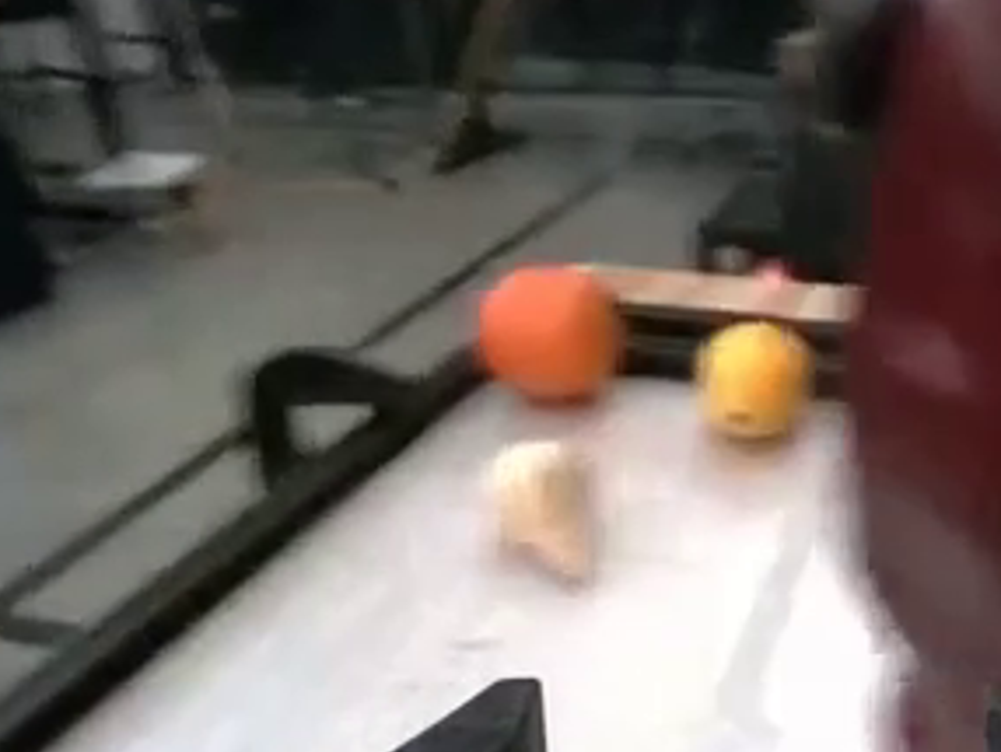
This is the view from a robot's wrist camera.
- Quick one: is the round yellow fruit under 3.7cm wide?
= no
